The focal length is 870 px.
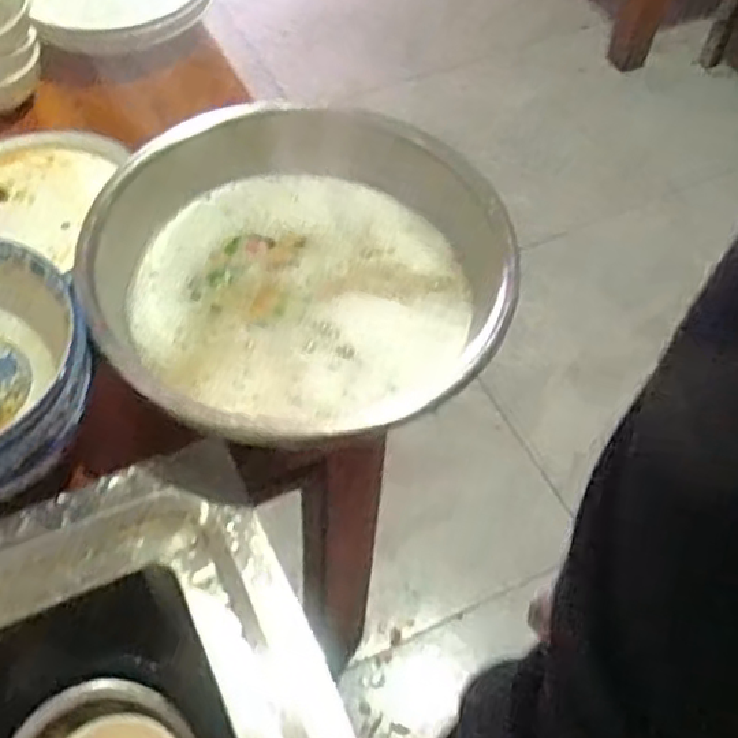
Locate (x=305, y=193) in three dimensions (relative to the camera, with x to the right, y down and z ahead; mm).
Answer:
(-63, -173, 836)

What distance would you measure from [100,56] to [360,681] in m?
0.94

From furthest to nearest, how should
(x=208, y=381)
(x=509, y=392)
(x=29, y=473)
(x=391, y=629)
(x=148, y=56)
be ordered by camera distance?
(x=509, y=392) → (x=391, y=629) → (x=148, y=56) → (x=208, y=381) → (x=29, y=473)

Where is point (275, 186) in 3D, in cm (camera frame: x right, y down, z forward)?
(-9.3, -18.0, 83.6)

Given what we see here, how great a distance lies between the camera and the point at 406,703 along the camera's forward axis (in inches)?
53.01

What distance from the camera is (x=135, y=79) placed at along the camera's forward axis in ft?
3.18

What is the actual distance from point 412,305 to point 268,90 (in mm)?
1479

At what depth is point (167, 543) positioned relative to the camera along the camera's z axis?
0.64 meters

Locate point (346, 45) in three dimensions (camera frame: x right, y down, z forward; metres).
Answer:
(-0.058, -0.819, 2.131)

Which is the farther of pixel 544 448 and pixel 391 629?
pixel 544 448

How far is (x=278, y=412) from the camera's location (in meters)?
0.72

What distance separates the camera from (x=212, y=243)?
0.79 meters

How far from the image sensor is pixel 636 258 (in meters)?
1.89

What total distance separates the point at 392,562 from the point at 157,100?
781mm

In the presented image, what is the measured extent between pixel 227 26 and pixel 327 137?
138.5 cm

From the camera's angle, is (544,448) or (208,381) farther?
(544,448)

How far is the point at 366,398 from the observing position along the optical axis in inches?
28.17

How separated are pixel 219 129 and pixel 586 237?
128.1cm

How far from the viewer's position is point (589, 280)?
1870mm

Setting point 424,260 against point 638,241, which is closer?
point 424,260

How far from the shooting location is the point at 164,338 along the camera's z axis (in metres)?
0.74

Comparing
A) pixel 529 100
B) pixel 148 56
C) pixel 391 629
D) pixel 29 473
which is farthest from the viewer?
pixel 529 100

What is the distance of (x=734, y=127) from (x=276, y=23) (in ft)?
3.62
